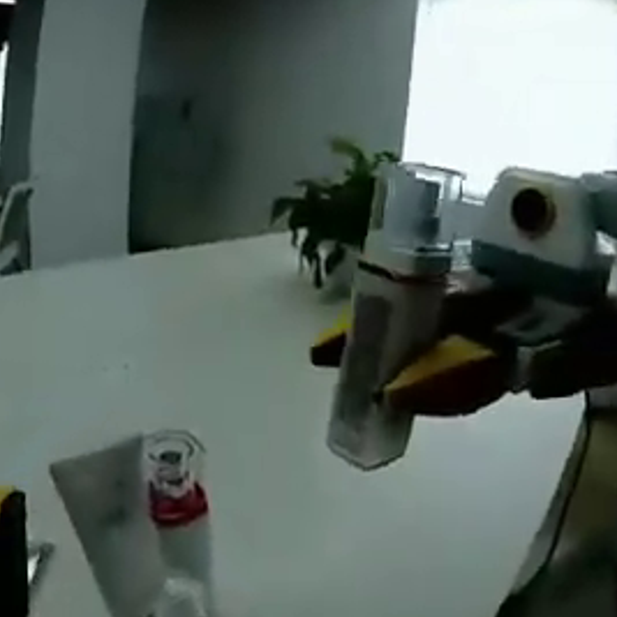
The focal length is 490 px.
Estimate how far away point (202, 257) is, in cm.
135.6
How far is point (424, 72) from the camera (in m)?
2.530
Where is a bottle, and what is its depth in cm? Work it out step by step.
Location: (403, 266)
Edge pixels: (353, 308), (436, 325)
Span in pixels = sqrt((436 - 353)^2 + (325 - 308)^2) = 85 px
Physical span ≈ 3.1 cm
Distance = focal length * physical span / span in pixels = 490 * 3.1 / 85 = 17.9 cm
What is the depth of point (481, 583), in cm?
35.8
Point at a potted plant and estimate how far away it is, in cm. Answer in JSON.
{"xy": [326, 216], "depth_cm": 111.1}
